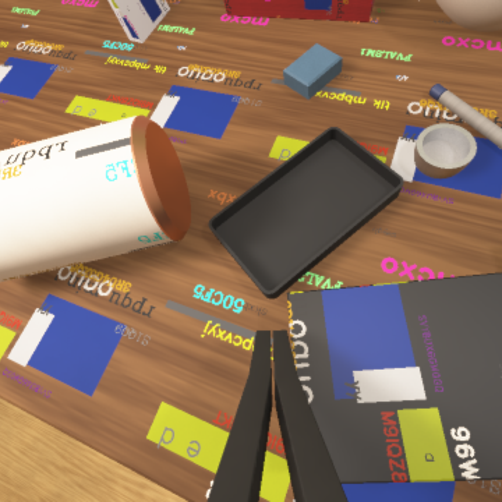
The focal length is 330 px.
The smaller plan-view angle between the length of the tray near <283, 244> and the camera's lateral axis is 38 degrees.
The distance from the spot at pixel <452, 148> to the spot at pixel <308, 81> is 9.7 centimetres.
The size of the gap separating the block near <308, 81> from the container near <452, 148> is 7.5 centimetres.
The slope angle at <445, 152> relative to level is 0 degrees.
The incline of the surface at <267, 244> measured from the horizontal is 0 degrees.
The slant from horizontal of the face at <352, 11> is 90 degrees.
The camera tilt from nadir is 24 degrees.
